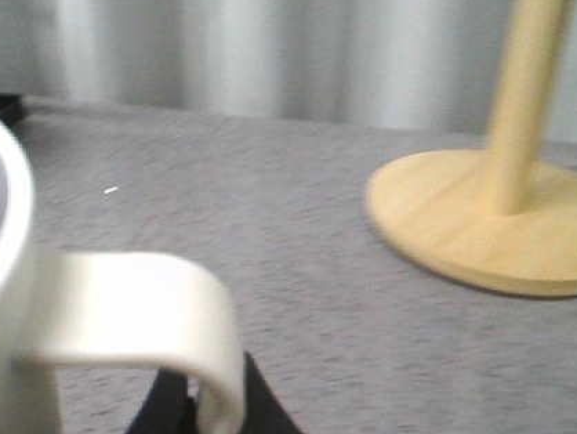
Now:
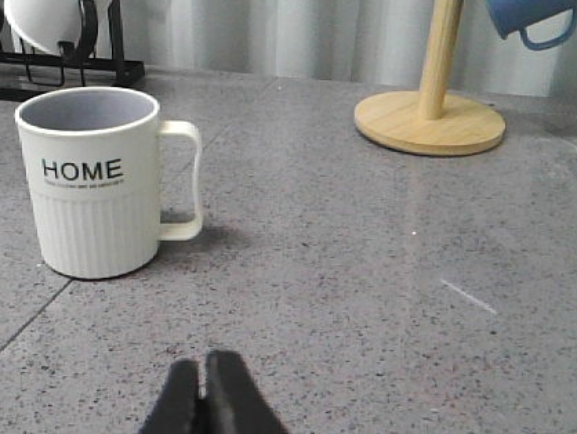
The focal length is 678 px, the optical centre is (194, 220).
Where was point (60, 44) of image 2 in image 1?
out of view
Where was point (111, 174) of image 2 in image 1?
out of view
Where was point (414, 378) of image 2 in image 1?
out of view
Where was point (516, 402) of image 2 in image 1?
out of view
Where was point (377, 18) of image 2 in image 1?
[378, 24]
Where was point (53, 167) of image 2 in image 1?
out of view
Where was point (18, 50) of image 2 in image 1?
out of view
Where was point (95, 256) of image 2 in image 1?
out of view
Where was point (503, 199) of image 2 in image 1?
out of view
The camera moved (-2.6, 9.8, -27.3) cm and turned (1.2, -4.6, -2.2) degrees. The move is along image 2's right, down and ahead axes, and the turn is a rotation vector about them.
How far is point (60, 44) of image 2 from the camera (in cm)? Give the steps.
Match in image 1: out of view, so can't triangulate
Estimated depth ≈ 65.3 cm
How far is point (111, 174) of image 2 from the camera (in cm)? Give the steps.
Match in image 1: out of view, so can't triangulate
Estimated depth ≈ 37.4 cm
